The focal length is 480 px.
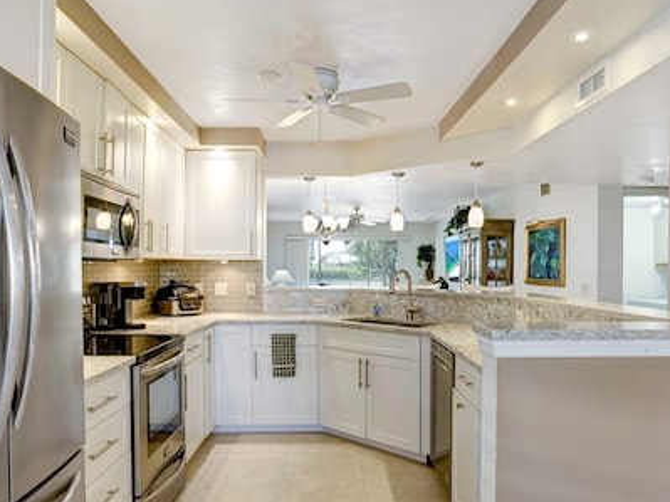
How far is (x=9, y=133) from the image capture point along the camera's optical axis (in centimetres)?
115

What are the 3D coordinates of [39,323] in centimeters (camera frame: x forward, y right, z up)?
(123, -76, -19)

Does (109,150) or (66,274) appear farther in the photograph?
(109,150)

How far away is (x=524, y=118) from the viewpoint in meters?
3.28

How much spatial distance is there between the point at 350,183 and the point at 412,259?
5.50 m

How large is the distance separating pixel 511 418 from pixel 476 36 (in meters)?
1.84

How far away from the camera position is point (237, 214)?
13.3 ft

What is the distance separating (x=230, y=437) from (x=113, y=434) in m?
1.89

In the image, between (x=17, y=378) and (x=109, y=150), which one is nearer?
(x=17, y=378)

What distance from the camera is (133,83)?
2679mm

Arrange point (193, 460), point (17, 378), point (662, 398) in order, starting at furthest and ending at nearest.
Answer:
1. point (193, 460)
2. point (662, 398)
3. point (17, 378)

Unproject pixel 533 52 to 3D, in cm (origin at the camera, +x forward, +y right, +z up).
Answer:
(228, 92, 92)

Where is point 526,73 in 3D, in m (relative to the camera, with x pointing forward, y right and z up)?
(2.50, 0.98, 0.91)

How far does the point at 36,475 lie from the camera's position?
122 centimetres

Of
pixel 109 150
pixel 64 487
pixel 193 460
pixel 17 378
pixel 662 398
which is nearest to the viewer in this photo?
pixel 17 378

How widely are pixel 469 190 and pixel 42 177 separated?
18.0 ft

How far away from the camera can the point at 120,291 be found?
10.4 ft

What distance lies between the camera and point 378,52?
2.62m

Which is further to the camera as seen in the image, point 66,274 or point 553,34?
point 553,34

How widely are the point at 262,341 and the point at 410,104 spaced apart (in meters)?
2.11

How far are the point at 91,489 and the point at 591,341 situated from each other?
1.89 metres

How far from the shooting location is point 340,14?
2.24 metres

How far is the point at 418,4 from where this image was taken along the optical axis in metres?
2.15
